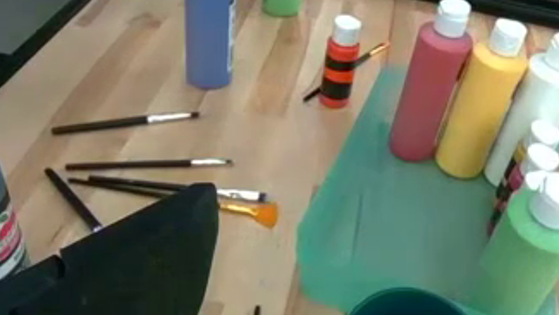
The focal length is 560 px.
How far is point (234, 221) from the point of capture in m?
0.485

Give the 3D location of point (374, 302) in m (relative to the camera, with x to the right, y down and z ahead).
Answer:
(0.054, 0.081, 0.318)

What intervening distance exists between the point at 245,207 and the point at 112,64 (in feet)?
0.801

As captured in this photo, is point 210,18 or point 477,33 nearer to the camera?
point 210,18

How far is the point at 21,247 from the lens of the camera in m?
0.369

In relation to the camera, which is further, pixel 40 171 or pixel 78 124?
pixel 78 124

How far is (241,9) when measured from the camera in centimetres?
73.6

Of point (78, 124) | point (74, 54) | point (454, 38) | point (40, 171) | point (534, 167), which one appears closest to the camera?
point (534, 167)

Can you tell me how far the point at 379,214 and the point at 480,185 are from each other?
11.6 centimetres

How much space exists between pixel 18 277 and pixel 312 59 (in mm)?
613

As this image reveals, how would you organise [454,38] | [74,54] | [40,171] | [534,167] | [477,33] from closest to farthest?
[534,167] < [454,38] < [40,171] < [74,54] < [477,33]

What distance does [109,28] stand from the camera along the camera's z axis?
26.54 inches

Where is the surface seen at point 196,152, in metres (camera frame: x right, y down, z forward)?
(-0.075, -0.006, 0.541)

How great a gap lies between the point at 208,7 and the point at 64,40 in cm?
20.4

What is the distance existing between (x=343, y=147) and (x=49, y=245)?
0.870 feet

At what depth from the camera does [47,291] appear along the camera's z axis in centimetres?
6.9

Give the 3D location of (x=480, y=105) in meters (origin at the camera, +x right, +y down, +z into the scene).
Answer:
(0.179, -0.045, 0.474)

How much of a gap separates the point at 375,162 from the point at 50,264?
1.602 ft

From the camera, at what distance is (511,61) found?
44.5 centimetres

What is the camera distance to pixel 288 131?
0.570 m

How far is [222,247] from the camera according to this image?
0.466 metres

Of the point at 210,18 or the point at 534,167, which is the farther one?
the point at 210,18

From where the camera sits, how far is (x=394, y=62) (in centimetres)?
67.4
